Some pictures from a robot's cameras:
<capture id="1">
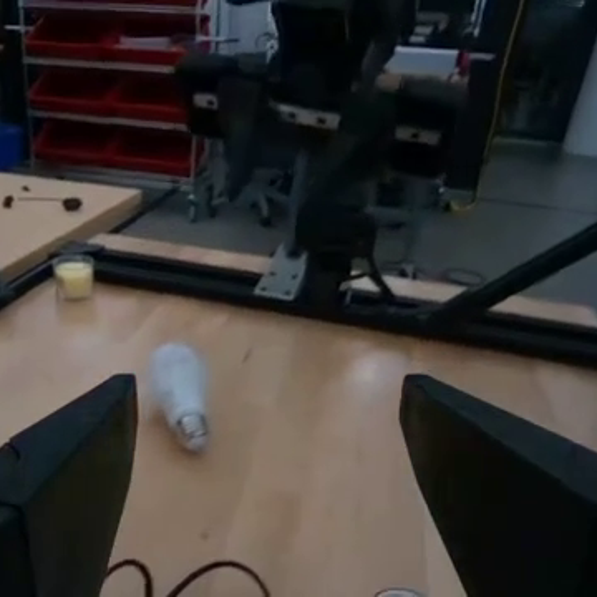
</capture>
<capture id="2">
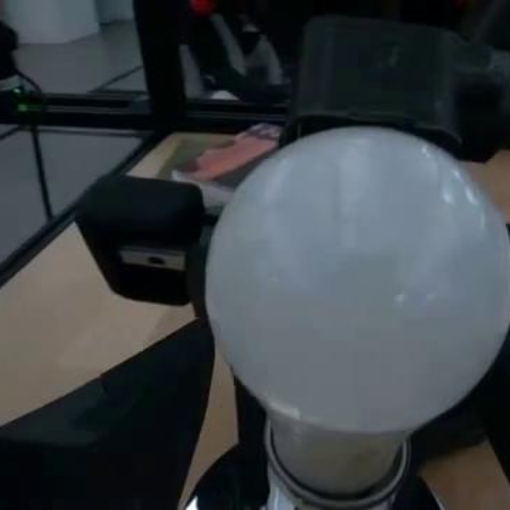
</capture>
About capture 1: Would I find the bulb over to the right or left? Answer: Left
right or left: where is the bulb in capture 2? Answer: Right
